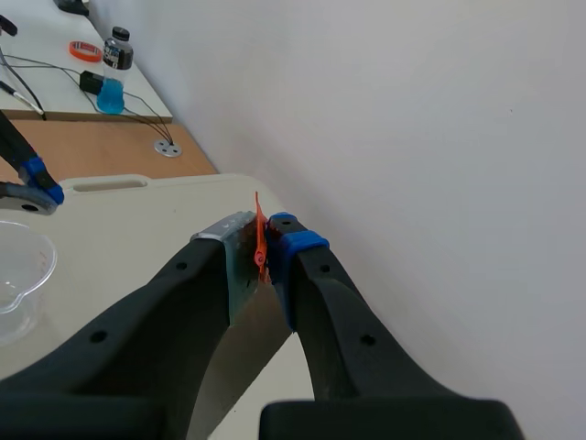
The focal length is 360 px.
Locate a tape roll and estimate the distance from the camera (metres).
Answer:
(85, 50), 1.123 metres

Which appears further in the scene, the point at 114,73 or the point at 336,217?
the point at 114,73

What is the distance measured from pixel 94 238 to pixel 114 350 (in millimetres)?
442

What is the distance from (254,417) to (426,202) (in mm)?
433

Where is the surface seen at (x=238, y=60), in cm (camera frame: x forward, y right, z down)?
(87.8, -14.8, -38.8)

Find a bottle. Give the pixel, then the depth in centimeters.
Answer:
(115, 48), 87.1 centimeters

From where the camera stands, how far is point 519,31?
482mm

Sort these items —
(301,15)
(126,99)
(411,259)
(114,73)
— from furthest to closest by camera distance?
(126,99) → (114,73) → (301,15) → (411,259)

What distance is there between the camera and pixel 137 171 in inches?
34.41

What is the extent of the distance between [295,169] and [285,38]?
279 mm

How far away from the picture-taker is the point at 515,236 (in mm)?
533

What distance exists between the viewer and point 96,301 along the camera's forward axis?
0.390m

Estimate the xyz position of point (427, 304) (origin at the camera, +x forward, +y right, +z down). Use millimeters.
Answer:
(646, 232, 157)

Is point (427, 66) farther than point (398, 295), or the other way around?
point (398, 295)

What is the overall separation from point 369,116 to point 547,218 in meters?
0.332

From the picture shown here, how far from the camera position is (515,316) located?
0.550 m

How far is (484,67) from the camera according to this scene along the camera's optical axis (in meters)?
0.519

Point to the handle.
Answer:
[258, 238]

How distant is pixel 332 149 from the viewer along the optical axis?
73.6cm

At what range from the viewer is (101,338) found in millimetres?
63
